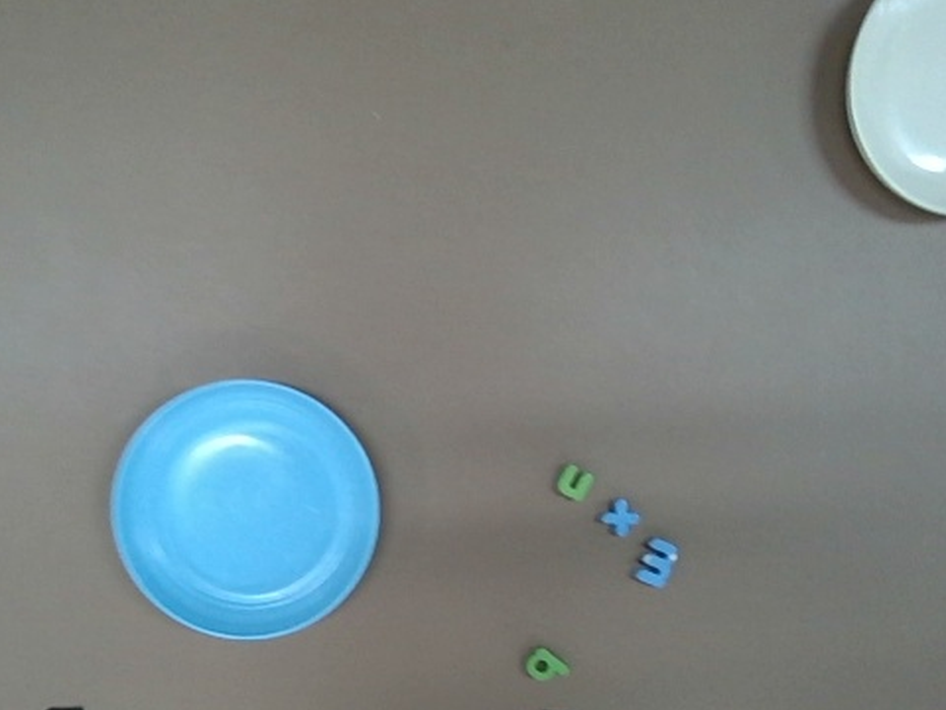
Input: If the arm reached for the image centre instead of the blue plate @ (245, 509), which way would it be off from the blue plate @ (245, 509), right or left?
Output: right
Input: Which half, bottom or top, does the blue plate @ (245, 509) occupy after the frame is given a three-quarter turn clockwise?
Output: bottom
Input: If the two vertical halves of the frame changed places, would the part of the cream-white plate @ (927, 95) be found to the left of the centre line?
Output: yes
